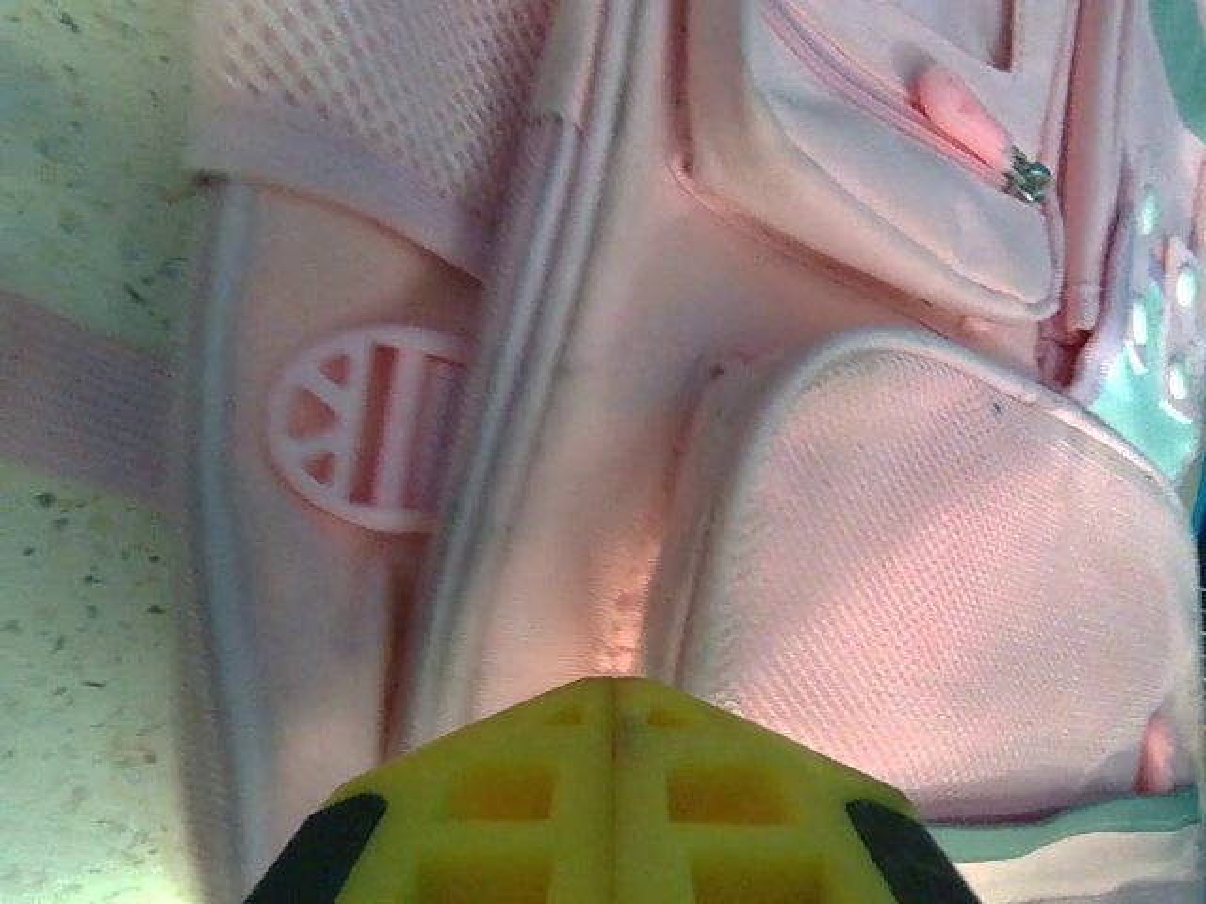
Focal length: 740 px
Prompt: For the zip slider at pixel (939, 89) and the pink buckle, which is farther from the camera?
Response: zip slider

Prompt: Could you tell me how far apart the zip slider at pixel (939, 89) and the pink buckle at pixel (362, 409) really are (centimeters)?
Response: 13.3

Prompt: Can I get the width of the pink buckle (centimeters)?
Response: 2.8

